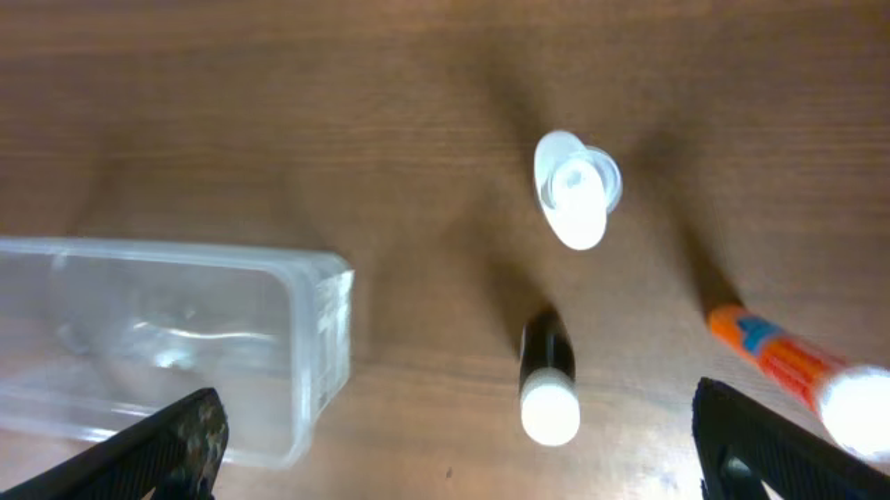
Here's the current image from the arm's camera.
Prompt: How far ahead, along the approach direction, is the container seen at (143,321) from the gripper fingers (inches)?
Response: ~10.7 in

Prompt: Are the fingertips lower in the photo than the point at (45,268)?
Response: yes

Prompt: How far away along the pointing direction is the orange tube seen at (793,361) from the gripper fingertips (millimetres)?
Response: ~109 mm

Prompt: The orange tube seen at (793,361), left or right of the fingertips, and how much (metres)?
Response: right 0.176 m

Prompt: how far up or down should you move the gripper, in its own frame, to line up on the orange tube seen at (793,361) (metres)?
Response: down 0.073 m

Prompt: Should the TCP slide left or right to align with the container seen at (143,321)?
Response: left

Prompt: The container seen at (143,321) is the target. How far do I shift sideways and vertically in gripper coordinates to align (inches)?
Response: left 10.8 in / down 6.3 in

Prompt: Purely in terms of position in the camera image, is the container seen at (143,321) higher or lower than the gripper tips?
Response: higher

